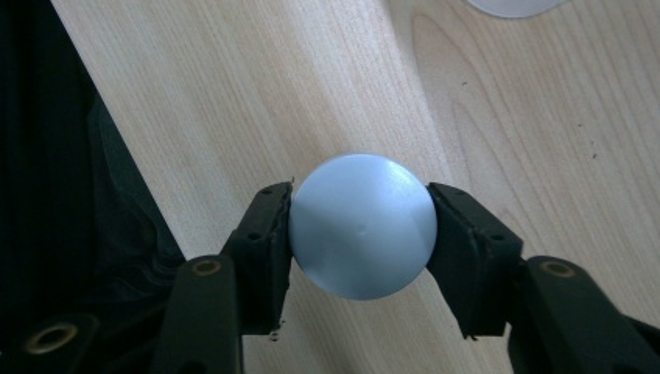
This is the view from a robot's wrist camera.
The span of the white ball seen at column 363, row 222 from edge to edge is 4 cm.
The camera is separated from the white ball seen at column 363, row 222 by 8 cm.
